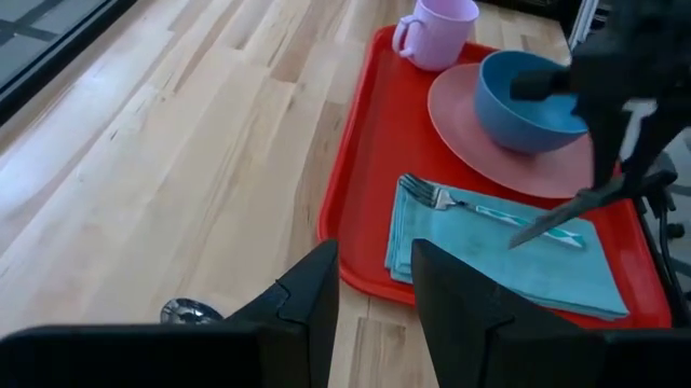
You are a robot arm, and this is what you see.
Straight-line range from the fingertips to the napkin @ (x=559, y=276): 33 cm.
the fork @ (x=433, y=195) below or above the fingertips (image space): Above.
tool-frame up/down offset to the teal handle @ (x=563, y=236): Down by 12 cm.
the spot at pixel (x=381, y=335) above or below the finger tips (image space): Below.
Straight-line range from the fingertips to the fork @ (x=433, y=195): 30 cm.
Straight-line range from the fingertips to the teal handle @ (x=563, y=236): 36 cm.
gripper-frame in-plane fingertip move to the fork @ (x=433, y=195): Right by 8 cm, down by 8 cm.
